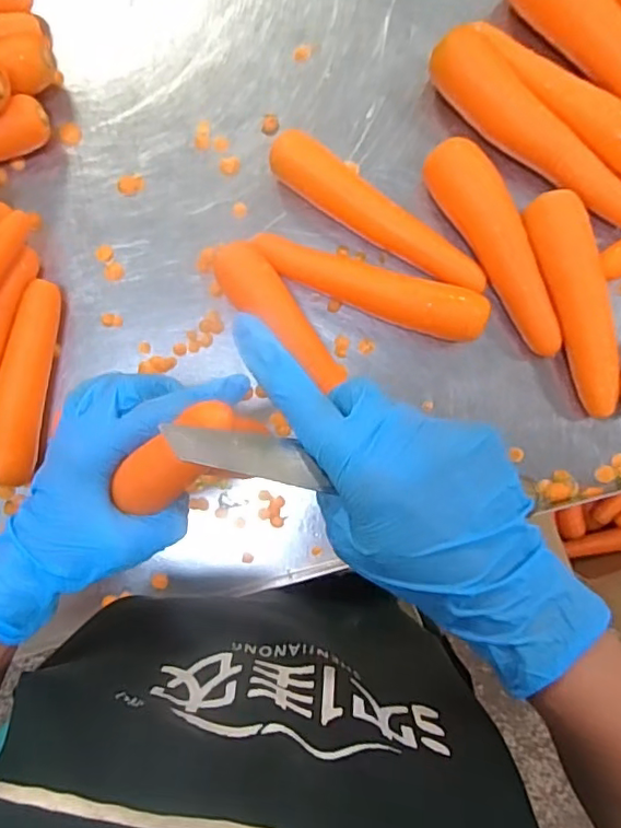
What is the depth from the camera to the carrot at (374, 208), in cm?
51.0
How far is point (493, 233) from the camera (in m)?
0.477
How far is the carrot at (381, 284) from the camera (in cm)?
51.5
